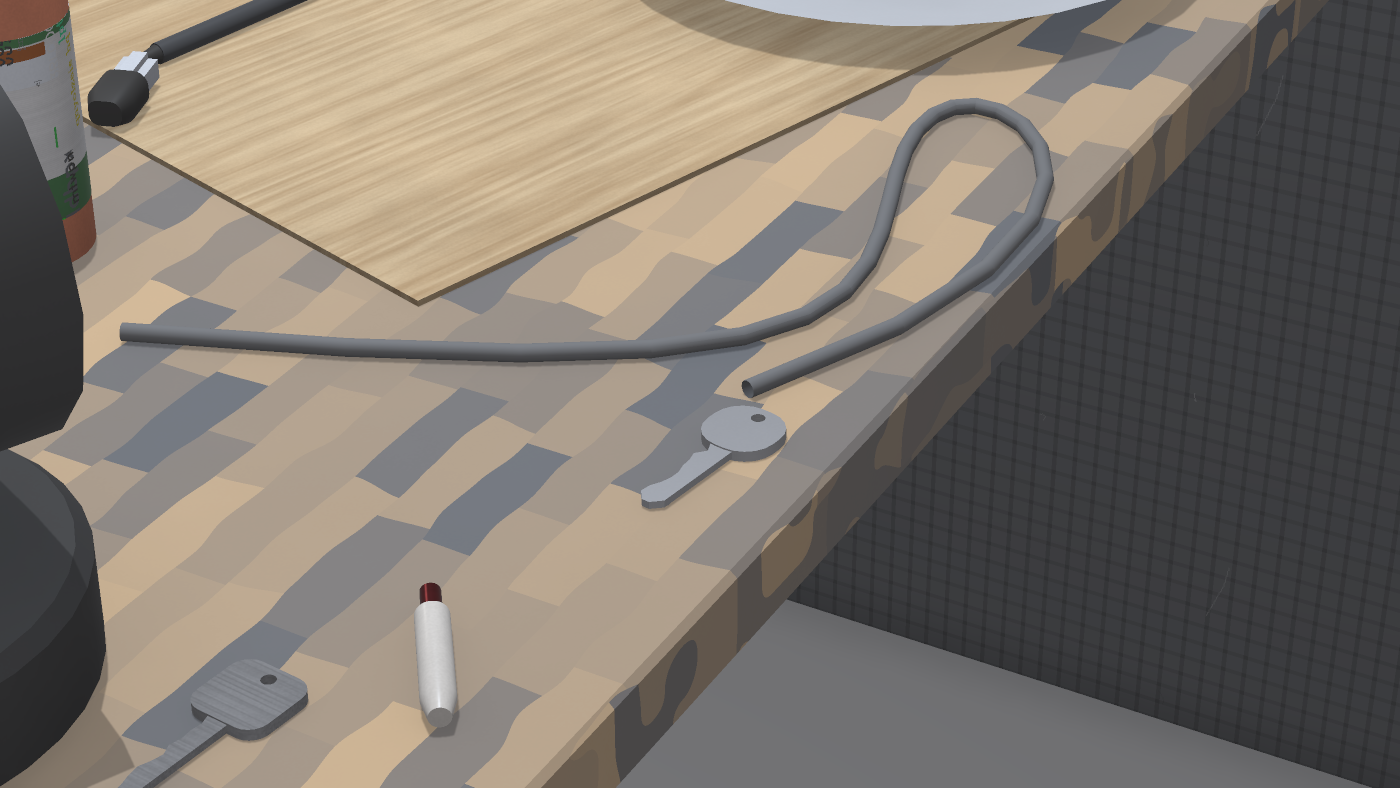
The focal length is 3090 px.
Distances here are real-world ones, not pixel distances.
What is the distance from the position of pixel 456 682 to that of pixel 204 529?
0.095m

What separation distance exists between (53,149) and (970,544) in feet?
3.151

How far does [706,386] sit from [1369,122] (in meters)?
0.755

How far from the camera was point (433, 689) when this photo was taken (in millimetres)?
728

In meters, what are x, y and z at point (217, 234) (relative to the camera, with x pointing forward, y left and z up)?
(0.933, 0.146, 0.048)

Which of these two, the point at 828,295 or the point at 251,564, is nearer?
the point at 251,564

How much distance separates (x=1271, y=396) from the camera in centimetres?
163.0

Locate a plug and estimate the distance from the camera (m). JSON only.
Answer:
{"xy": [435, 657], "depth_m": 0.738}

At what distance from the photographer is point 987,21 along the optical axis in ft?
3.336

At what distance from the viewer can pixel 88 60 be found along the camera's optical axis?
1.030 meters

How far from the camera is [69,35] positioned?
35.11 inches

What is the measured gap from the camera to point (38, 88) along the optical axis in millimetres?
885

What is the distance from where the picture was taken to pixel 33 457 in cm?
82.9

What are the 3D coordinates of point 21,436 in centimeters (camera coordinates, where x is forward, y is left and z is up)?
(70.5, 15.5, -1.0)

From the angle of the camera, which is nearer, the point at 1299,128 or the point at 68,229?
the point at 68,229

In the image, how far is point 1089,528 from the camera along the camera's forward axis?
5.681 feet

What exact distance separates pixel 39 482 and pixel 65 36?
18.3cm

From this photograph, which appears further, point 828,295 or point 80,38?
point 80,38
